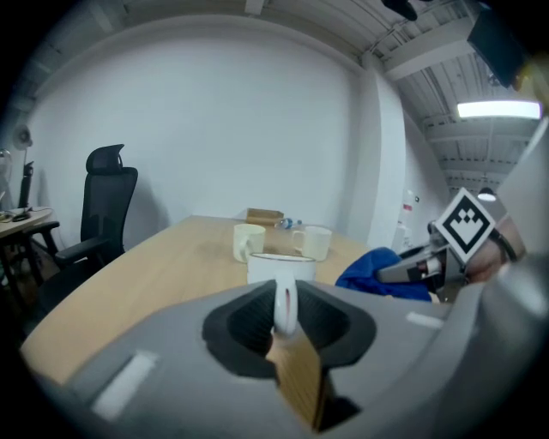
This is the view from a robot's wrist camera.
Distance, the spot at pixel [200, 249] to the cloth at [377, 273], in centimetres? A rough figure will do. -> about 44 centimetres
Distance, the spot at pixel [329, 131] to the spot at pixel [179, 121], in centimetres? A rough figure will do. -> about 108 centimetres
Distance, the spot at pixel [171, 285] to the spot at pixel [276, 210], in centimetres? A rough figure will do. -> about 75 centimetres
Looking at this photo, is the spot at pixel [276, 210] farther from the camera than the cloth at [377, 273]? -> yes
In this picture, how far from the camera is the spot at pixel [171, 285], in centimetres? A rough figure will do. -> about 19 centimetres
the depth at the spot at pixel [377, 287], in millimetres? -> about 153 millimetres
